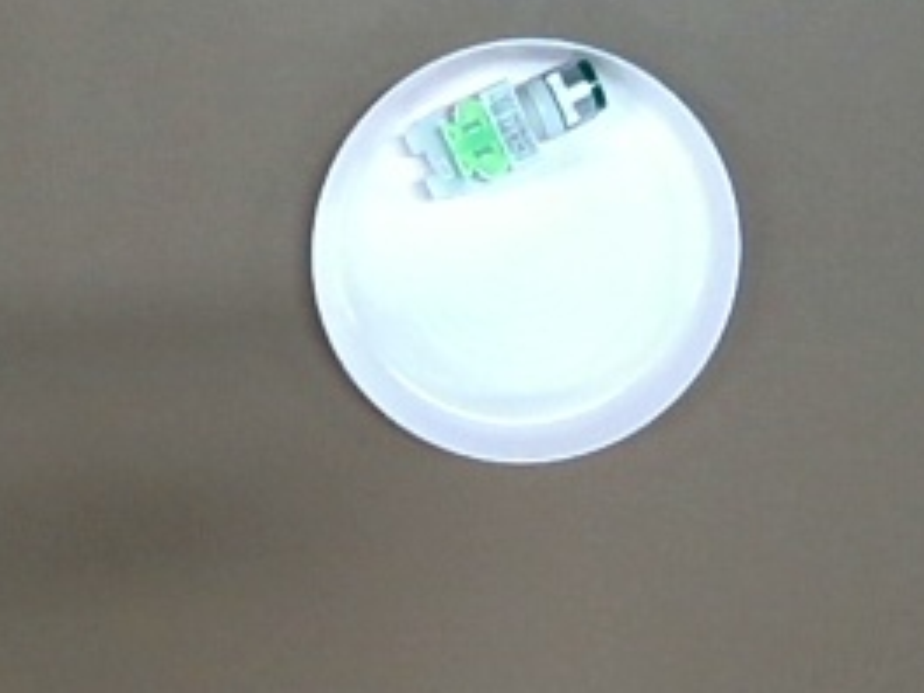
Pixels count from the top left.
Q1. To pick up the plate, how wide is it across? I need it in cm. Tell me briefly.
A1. My estimate is 18.5 cm.

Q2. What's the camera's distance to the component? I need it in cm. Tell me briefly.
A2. The depth is 56.4 cm.

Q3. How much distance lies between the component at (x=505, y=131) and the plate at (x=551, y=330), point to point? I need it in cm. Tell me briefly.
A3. Around 9.5 cm.

